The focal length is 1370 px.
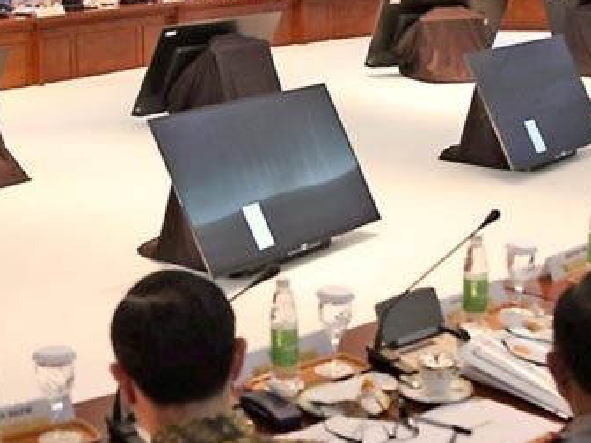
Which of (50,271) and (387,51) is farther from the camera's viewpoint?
(387,51)

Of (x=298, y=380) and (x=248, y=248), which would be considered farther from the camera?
(x=248, y=248)

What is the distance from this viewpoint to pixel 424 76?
10.6m

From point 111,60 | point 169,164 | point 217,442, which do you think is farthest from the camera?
point 111,60

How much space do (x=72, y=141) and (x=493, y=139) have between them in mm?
2621

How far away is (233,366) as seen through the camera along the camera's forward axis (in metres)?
2.10

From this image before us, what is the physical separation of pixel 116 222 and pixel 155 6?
14.6ft

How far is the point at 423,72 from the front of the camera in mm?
10610

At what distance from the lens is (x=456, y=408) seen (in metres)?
2.93

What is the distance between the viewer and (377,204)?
6.90 metres

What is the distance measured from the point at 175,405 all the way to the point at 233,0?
31.5 ft

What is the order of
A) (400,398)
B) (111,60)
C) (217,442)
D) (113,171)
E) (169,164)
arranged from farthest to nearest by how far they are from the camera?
1. (111,60)
2. (113,171)
3. (169,164)
4. (400,398)
5. (217,442)

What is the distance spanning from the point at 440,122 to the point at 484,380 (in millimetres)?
6113

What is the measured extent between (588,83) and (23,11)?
14.2ft

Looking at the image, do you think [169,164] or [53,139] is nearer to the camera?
[169,164]

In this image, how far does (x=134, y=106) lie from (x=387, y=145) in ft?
6.16

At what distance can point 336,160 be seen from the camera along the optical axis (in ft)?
19.9

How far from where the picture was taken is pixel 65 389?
2.93m

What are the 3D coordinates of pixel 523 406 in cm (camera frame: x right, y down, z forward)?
(50, 40, 299)

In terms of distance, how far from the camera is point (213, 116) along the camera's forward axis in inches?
215

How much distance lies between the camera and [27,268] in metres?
6.04

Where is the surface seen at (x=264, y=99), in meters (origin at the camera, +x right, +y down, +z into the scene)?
(-0.13, -0.51, 5.69)

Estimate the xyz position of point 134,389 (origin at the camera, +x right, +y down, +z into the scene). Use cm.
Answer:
(-24, 25, 208)
